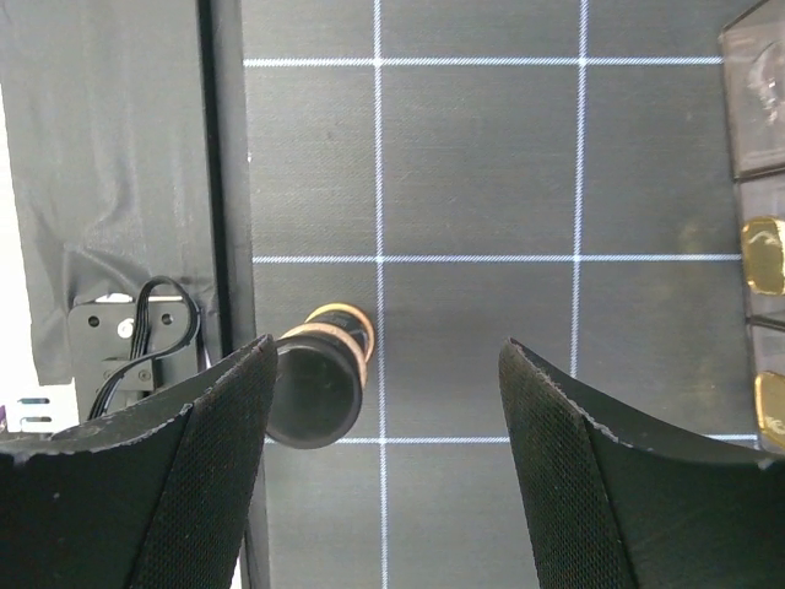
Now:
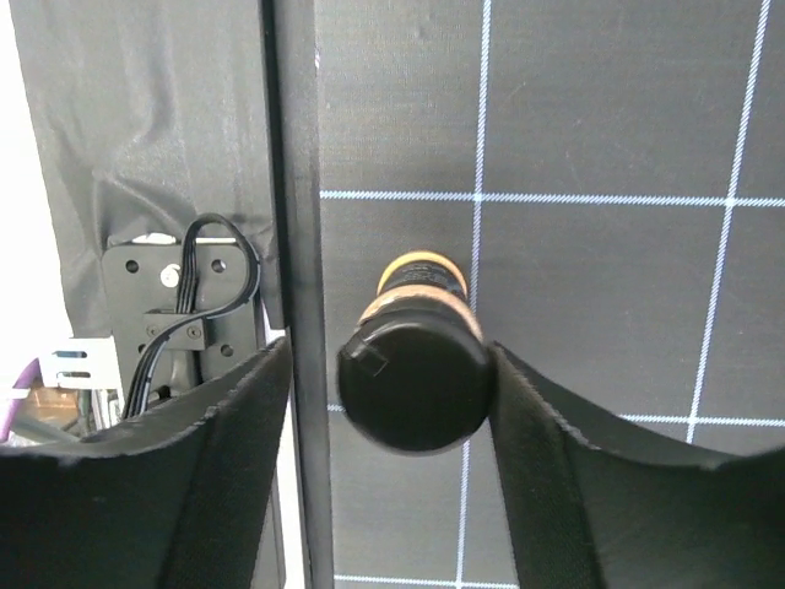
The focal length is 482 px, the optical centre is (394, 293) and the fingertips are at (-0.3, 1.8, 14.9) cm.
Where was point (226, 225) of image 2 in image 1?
[173, 285]
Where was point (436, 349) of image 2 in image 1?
[317, 364]
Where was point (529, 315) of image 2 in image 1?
[427, 355]
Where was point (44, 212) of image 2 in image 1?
[21, 279]
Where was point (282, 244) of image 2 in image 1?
[223, 301]
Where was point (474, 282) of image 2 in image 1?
[380, 328]
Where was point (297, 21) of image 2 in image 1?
[235, 128]
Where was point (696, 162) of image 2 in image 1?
[547, 228]
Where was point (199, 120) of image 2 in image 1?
[154, 203]
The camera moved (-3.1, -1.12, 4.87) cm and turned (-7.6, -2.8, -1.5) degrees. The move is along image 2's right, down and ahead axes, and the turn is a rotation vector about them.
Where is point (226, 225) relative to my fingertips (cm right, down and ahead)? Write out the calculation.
Match in image 1: (173, 285)
Lens distortion: small
Corrected for the turn = (173, 285) rotated by (7.6, 2.8, 1.5) degrees = (200, 216)
Shift in x = 200 - 226 = -26 px
Pixels from centre = 200 - 394 = -194 px
Depth = (focal length · move right - pixels from centre · move ahead) / shift = (482 · (-3.1) - (-194) · 4.87) / (-26) = (-1494.2 - (-944.78)) / (-26) = -549.42 / (-26) = 21.1 cm
Right of the camera = (x - centre x) · depth / focal length = (226 - 394) · 21.1 / 482 = -7.4 cm
Down from the camera = (y - centre y) · depth / focal length = (225 - 293) · 21.1 / 482 = -3.0 cm
From the fingertips = (right, down, depth) - fingertips = (-7.4, -3.0, 21.1) - (-0.3, 1.8, 14.9) = (-7.1, -4.8, 6.2) cm
Would closing now pinch that exact spot? no
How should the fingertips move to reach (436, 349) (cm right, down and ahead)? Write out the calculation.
Match in image 1: (317, 364)
Lens distortion: small
Corrected for the turn = (317, 364) rotated by (7.6, 2.8, 1.5) degrees = (341, 298)
Shift in x = 341 - 436 = -95 px
Pixels from centre = 341 - 394 = -53 px
Depth = (focal length · move right - pixels from centre · move ahead) / shift = (482 · (-3.1) - (-53) · 4.87) / (-95) = (-1494.2 - (-258.11)) / (-95) = -1236.09 / (-95) = 13.0 cm
Right of the camera = (x - centre x) · depth / focal length = (436 - 394) · 13.0 / 482 = 1.1 cm
Down from the camera = (y - centre y) · depth / focal length = (349 - 293) · 13.0 / 482 = 1.5 cm
From the fingertips = (right, down, depth) - fingertips = (1.1, 1.5, 13.0) - (-0.3, 1.8, 14.9) = (1.4, -0.3, -1.9) cm
Would closing now pinch that exact spot? maybe
